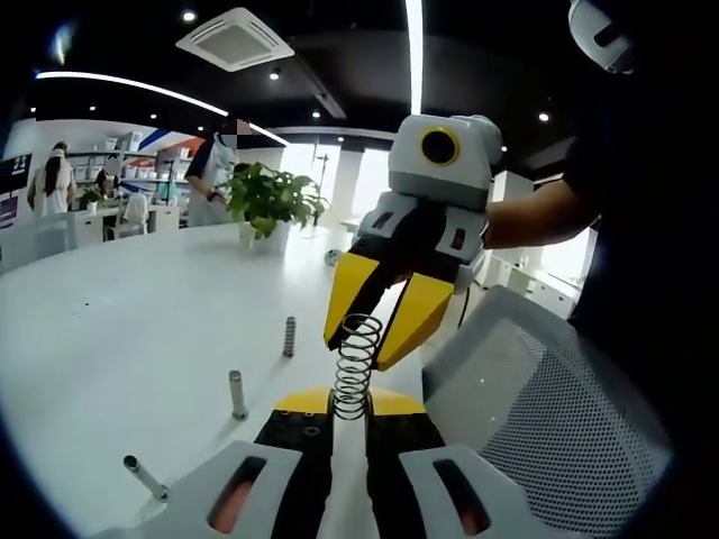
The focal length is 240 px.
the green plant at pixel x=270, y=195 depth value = 73 cm
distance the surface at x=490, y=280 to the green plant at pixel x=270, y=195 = 443 cm
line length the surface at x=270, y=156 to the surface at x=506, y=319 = 626 cm
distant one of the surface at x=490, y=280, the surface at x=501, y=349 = the surface at x=490, y=280
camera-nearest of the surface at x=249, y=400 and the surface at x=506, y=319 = the surface at x=249, y=400
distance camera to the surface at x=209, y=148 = 115 cm
